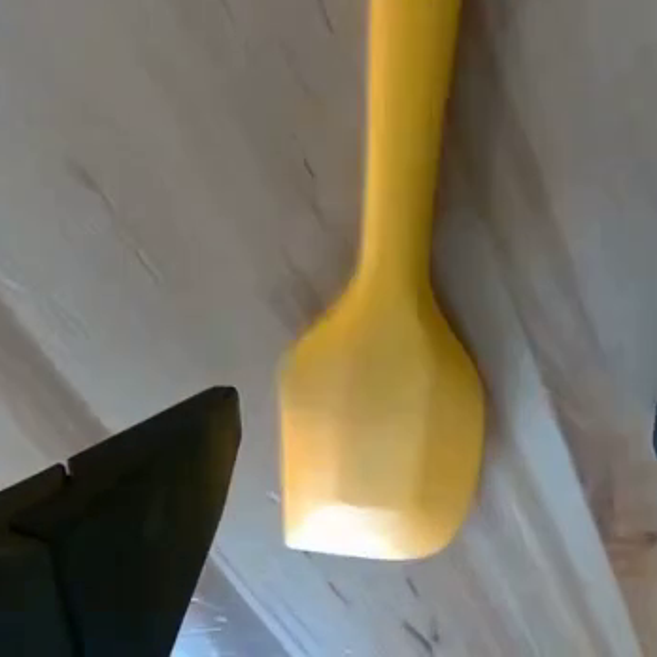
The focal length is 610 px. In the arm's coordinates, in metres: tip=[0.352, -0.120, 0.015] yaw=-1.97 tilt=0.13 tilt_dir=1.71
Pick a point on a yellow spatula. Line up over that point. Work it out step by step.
Yellow spatula: pixel (386, 431)
Where the gripper would land: (448, 424)
Gap right in the image ≈ -0.011 m
Gap up in the image ≈ -0.002 m
Image right, in the arm's axes = (cos(yaw), sin(yaw)) = (cos(-1.97), sin(-1.97)) = (-0.389, -0.921)
Image up, in the arm's axes = (-sin(yaw), cos(yaw)) = (0.921, -0.389)
Move = gap right · image right + gap up · image up = -0.011 · (-0.389, -0.921) + (-0.002) · (0.921, -0.389) = (0.002, 0.011) m
Goal = tip + move = (0.352, -0.120) + (0.002, 0.011) = (0.354, -0.109) m
Distance to move = √(0.002² + 0.011²) = 0.011 m
Lined up to begin with (within 0.02 m)? 0.011 < 0.02, so yes
